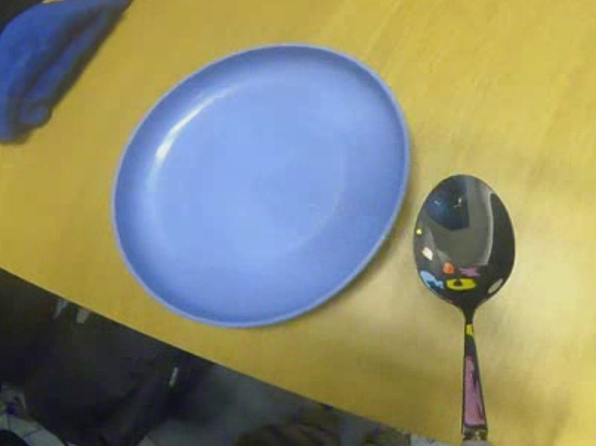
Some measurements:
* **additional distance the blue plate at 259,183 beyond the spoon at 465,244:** 14.2 cm.
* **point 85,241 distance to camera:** 37.3 cm.
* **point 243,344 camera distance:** 31.6 cm.
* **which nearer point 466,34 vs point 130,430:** Point 466,34.
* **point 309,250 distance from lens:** 30.7 cm.
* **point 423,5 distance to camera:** 34.0 cm.
